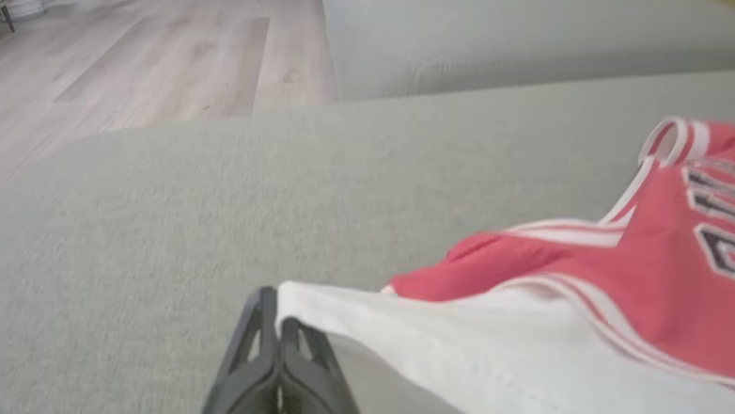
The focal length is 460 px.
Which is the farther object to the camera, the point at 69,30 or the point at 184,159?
the point at 69,30

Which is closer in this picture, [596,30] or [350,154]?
[350,154]

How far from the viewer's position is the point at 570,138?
0.345m

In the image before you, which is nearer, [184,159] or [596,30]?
[184,159]

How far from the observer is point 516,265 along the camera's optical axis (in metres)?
0.199

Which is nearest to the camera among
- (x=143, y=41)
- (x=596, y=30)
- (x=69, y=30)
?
(x=596, y=30)

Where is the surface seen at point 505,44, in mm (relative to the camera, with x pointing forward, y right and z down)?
(655, 171, -206)

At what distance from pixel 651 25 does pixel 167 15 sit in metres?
2.425

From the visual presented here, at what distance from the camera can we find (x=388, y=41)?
0.723 metres

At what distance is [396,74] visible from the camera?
2.189 feet

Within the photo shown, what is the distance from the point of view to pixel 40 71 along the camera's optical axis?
1.749 metres

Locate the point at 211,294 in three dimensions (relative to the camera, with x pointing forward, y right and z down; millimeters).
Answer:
(222, -79, 44)

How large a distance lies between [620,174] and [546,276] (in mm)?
164

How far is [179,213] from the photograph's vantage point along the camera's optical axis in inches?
11.12

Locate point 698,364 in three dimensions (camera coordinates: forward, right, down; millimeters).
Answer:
(156, 102, 49)

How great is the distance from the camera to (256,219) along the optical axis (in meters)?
0.272

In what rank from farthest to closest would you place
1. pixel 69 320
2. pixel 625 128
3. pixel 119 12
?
1. pixel 119 12
2. pixel 625 128
3. pixel 69 320

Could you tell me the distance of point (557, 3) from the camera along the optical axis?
74.4 cm

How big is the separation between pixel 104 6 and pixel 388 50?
9.576 ft

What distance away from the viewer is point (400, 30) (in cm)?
72.7

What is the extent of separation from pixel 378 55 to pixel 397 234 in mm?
526

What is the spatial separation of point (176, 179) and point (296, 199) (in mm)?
100

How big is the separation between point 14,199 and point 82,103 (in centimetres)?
138.3
